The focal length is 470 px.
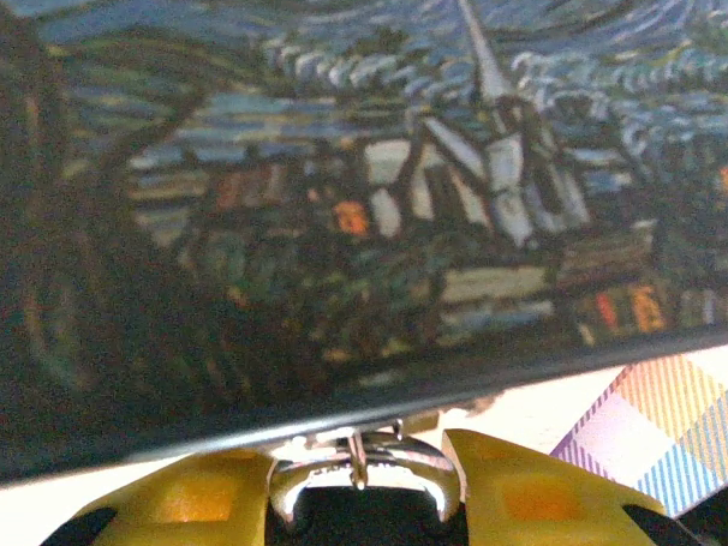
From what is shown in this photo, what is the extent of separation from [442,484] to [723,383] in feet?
2.057

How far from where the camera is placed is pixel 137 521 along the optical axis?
6.0 centimetres

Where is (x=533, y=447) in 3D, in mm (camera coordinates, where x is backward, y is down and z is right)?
(-558, 208, 203)

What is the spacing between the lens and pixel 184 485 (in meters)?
0.065

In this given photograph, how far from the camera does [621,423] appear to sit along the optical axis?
0.607 meters

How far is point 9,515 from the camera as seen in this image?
23.6 centimetres

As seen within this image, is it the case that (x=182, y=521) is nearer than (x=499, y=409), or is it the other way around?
(x=182, y=521)

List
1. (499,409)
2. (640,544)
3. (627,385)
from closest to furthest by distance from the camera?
(640,544)
(499,409)
(627,385)

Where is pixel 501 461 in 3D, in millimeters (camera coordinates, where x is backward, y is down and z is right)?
(-75, 30, 22)

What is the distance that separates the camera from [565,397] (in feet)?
1.687

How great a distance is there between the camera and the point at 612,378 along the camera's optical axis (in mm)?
553

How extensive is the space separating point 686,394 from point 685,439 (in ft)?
0.175

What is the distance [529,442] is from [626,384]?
0.571 ft

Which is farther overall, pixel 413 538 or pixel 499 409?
pixel 499 409

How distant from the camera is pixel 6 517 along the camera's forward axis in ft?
0.776

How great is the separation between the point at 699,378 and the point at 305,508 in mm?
646

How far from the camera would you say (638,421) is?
1.943 feet

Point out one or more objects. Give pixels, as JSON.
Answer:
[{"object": "padlock", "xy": [406, 462]}, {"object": "dark blue printed tin", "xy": [370, 191]}]
